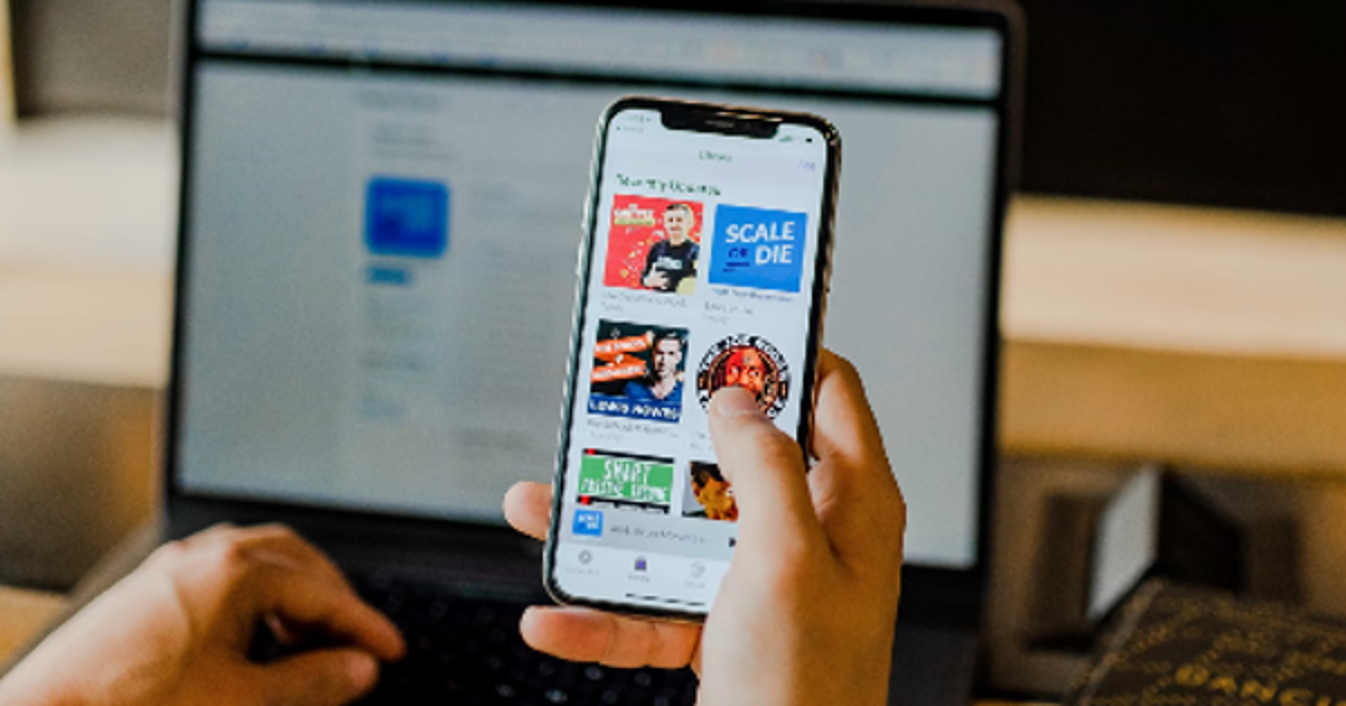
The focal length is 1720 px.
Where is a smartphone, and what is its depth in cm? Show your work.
Position in the image: (683, 339)
Opposite edges: (615, 608), (741, 110)
Size in pixels = sqrt((741 - 615)^2 + (608 - 110)^2) = 514 px
True size ≈ 14.0 cm
Depth = focal length * true size / size in pixels = 1720 * 14.0 / 514 = 46.8 cm
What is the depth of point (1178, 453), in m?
0.658
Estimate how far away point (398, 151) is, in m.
0.598
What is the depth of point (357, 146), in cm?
60.0
